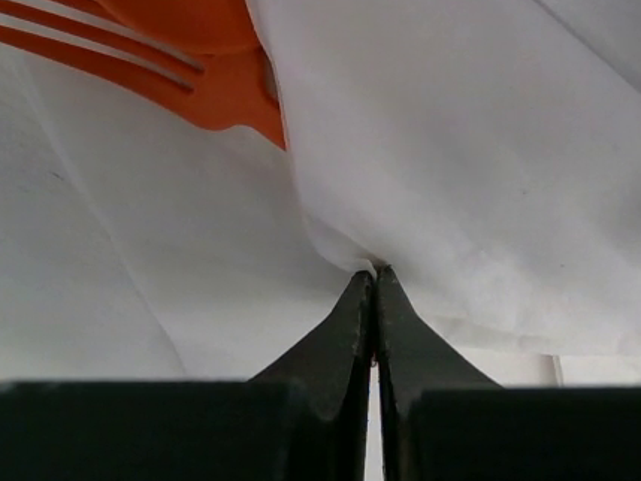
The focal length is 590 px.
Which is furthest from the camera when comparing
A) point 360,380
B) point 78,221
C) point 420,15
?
point 78,221

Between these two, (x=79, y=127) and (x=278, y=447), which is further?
(x=79, y=127)

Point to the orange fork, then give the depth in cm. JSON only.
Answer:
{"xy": [227, 96], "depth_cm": 11.8}

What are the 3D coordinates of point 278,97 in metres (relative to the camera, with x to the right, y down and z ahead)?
(-0.009, -0.029, 0.118)

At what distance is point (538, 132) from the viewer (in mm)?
121

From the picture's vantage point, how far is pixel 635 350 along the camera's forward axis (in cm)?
15.6

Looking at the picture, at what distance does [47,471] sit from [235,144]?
0.100 metres

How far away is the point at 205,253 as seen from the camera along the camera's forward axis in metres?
0.142

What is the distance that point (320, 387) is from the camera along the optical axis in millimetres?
76

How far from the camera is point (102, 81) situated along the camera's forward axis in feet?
0.390

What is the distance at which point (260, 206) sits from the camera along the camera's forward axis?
5.26 inches

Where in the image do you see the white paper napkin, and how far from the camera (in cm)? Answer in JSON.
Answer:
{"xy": [523, 147], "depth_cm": 12.3}

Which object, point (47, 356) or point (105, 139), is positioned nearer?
point (105, 139)

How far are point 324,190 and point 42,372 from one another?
3.97 inches

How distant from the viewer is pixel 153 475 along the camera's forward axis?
1.18 inches

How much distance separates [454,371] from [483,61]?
65mm

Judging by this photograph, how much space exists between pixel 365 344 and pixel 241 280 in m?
0.055

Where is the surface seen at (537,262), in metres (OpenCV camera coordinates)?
(0.054, 0.005, 0.138)

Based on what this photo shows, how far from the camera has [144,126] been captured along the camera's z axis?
124mm
